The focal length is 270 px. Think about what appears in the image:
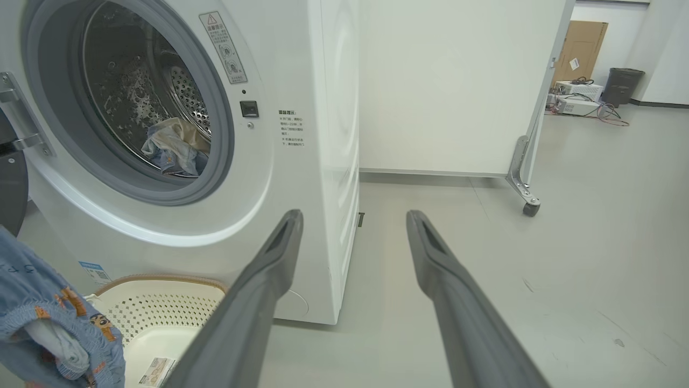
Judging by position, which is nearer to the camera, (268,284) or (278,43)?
(268,284)

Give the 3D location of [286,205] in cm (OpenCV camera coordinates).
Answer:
(-8.5, -1.1, 40.2)

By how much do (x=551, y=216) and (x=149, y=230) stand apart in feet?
4.002

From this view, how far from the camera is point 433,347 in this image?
1.800 feet

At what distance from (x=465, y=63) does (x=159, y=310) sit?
1139 millimetres

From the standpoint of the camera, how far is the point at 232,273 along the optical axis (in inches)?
20.09

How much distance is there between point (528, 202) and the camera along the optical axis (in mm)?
927

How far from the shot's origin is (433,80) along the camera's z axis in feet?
3.026

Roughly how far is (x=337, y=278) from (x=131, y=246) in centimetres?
41.5

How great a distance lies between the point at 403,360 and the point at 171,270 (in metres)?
0.511

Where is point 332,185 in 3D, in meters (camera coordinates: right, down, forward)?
(-0.017, -0.044, 0.431)

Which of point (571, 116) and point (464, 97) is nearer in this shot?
point (464, 97)

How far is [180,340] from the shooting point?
57.1cm

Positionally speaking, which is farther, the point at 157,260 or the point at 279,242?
the point at 157,260

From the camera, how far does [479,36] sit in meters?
0.827

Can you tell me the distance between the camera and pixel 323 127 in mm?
353

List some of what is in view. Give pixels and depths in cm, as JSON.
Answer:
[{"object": "barcode label", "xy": [156, 371], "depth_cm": 51.4}]

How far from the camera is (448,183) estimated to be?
1208 mm
